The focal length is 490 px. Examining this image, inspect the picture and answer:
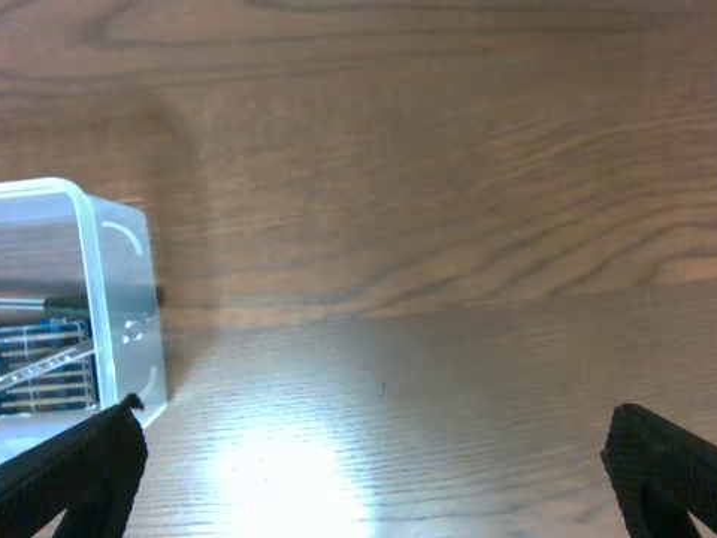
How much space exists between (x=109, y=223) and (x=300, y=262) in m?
0.135

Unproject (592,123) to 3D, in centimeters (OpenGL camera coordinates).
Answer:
(17.7, 11.0, -36.0)

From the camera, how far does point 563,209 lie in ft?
1.195

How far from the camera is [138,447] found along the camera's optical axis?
9.8cm

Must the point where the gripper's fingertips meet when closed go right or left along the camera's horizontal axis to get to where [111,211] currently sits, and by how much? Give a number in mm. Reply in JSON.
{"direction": "left", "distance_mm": 166}

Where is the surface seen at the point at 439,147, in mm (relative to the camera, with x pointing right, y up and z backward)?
(63, 93, -369)

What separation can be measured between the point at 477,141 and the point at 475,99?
3.2cm

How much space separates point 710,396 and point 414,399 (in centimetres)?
22.6

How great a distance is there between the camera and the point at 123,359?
0.314m

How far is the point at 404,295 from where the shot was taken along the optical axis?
375 mm

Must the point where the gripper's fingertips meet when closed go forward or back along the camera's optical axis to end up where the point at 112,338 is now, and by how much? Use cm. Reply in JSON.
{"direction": "forward", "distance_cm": 20.5}

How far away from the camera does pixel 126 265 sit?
0.337 m

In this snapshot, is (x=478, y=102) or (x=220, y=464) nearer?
(x=478, y=102)

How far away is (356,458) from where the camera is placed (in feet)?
1.256

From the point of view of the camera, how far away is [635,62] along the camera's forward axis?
0.356m

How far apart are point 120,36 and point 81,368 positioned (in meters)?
0.264

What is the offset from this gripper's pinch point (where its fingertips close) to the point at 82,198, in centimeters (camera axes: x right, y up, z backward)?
(-16.6, 7.7, -19.5)

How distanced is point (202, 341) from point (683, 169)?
394 mm

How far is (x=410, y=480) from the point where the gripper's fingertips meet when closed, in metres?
0.317

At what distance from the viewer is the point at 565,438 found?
1.216 ft

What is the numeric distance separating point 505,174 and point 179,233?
0.846ft

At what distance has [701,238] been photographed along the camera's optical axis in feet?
1.173

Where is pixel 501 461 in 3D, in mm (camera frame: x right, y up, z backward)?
(112, -150, -375)

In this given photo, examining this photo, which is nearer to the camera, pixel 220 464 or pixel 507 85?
pixel 507 85
